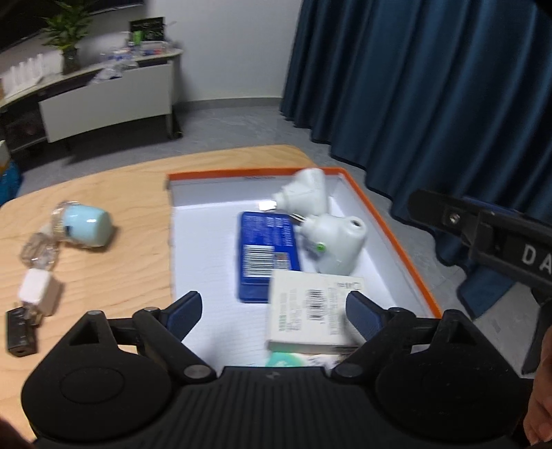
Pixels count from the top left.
Q1. How far into the scene is the point at <129, 225>, counting from the camera (m)? Return JSON.
A1. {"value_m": 0.280}

Q2. How much farther into the scene does the point at <296, 138> lie than the point at <490, 248> (m)? Return JSON.
A2. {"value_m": 1.287}

Q3. Check the photo: how much farther is the point at <166, 247> than the point at <391, 348> (m)? Return JSON.
A3. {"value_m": 0.196}

Q4. How far does the point at <371, 363> lie from the point of view of this shot (m)? Return JSON.
A4. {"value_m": 0.064}

Q5. How far from the camera would you say the point at <330, 79> is (m)? Return JSON.
A5. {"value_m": 1.090}

Q6. distance from the point at <391, 348> to the point at <490, 248> (m)? Return JSON.
A6. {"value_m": 0.052}

